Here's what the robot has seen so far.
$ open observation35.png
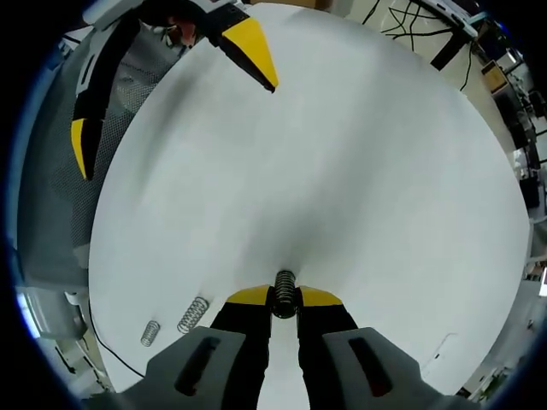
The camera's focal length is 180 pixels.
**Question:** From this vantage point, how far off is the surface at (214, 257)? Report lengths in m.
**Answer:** 0.150

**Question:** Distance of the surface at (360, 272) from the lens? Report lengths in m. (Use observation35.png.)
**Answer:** 0.147

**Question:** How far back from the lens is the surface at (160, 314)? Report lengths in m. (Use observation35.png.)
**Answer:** 0.145

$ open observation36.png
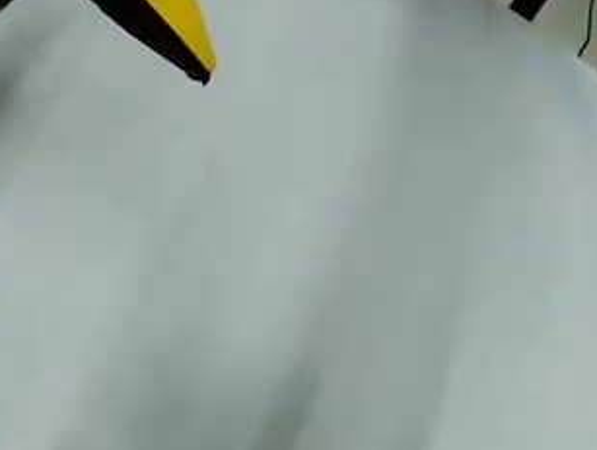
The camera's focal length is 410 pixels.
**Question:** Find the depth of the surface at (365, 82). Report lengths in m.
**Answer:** 0.223

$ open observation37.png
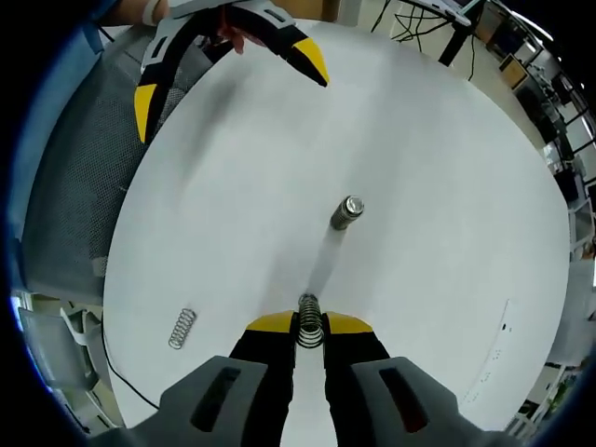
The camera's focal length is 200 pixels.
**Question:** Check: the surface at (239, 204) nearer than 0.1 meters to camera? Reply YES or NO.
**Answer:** NO

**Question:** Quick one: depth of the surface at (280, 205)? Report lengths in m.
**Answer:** 0.178

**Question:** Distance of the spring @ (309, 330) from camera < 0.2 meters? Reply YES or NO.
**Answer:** YES

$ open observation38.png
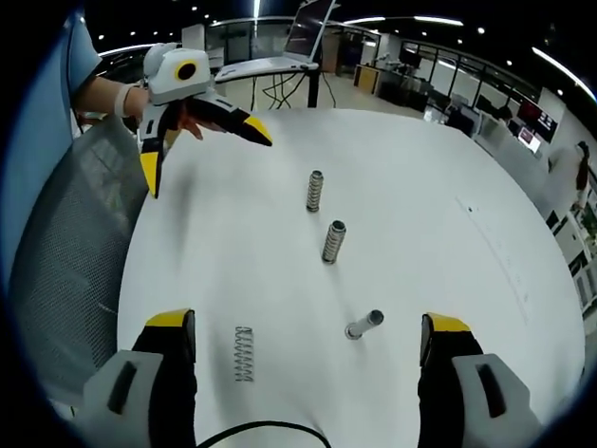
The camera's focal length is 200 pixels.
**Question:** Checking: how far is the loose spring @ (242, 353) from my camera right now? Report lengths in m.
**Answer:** 0.147

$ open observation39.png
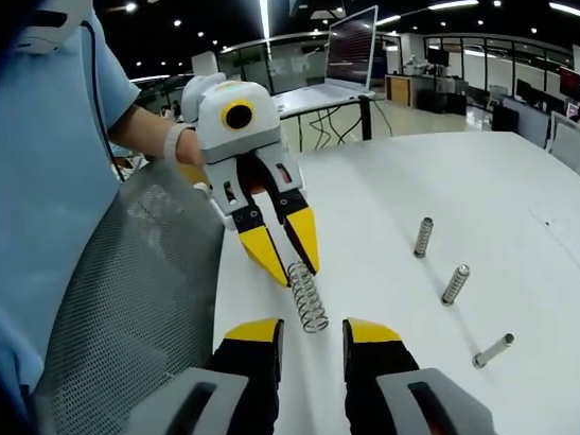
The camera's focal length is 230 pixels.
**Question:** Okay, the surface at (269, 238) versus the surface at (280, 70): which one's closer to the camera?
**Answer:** surface at (269, 238)

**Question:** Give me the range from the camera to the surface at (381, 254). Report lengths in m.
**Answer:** 0.272

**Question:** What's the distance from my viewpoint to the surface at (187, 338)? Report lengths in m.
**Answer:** 0.226

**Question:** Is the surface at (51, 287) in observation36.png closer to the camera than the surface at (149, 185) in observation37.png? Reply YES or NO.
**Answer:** YES

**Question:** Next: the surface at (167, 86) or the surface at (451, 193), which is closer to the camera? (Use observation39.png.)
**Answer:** surface at (451, 193)

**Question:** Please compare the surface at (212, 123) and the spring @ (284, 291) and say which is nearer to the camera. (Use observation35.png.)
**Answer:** spring @ (284, 291)

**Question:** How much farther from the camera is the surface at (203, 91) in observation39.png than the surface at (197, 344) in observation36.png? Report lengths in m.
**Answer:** 0.025

